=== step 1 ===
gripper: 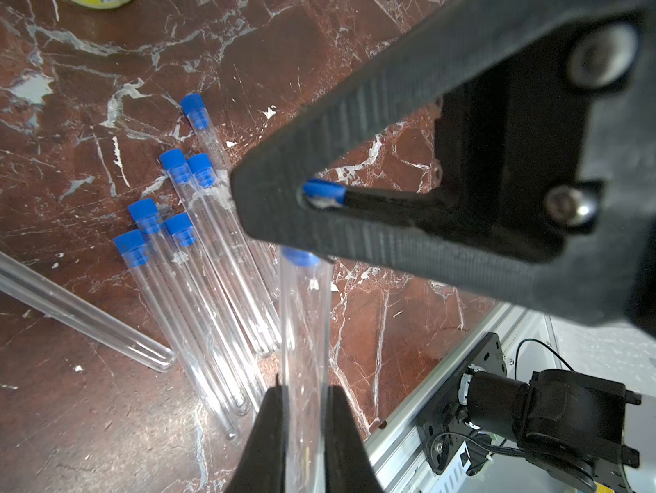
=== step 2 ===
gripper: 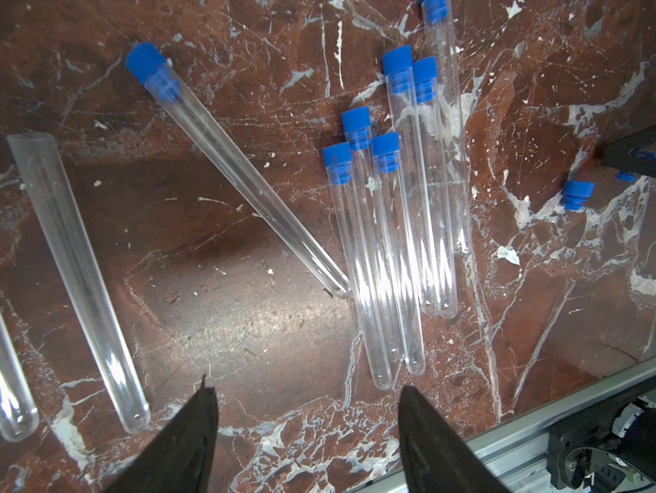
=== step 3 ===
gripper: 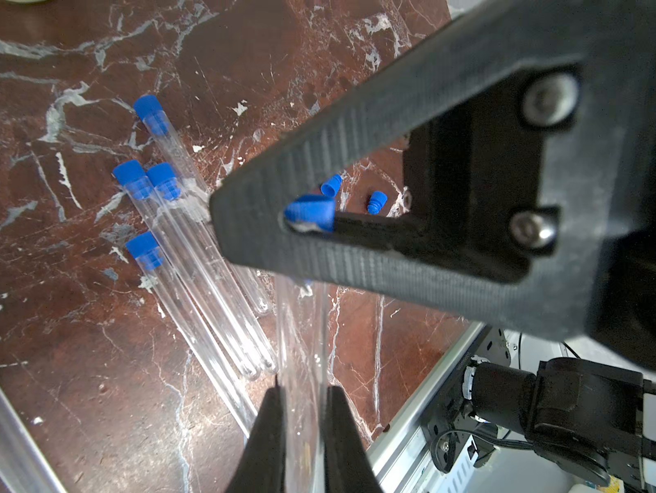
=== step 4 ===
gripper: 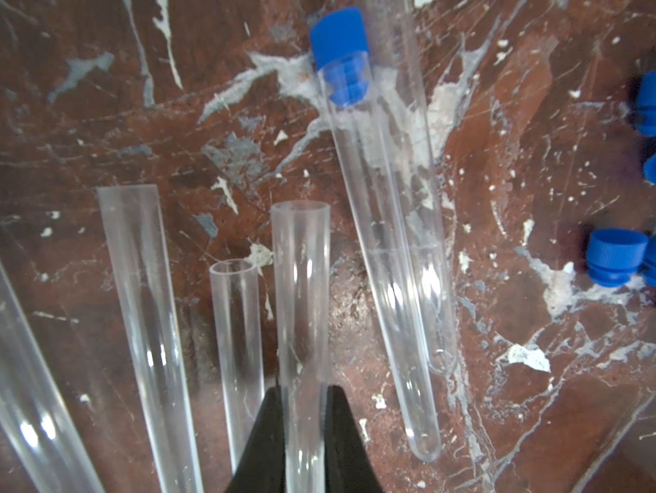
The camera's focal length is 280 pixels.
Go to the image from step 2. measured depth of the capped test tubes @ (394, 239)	0.188 m
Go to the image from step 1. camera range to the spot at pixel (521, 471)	0.466 m
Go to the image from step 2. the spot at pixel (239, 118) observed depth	0.144 m
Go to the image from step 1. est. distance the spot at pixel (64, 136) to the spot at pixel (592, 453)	0.454 m
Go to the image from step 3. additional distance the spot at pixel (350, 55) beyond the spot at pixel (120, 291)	0.141 m
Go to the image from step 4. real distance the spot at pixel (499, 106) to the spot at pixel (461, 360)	0.098 m
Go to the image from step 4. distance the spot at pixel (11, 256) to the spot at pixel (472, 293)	0.167 m
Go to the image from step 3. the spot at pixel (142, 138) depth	0.175 m
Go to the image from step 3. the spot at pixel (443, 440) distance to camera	0.319 m
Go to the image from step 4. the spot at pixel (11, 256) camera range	0.080 m
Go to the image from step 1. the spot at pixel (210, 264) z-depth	0.200 m
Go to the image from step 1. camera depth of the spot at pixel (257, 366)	0.217 m
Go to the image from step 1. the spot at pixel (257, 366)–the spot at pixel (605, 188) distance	0.221 m
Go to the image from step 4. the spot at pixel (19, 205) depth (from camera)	0.077 m
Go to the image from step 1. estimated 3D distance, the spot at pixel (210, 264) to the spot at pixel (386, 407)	0.234 m
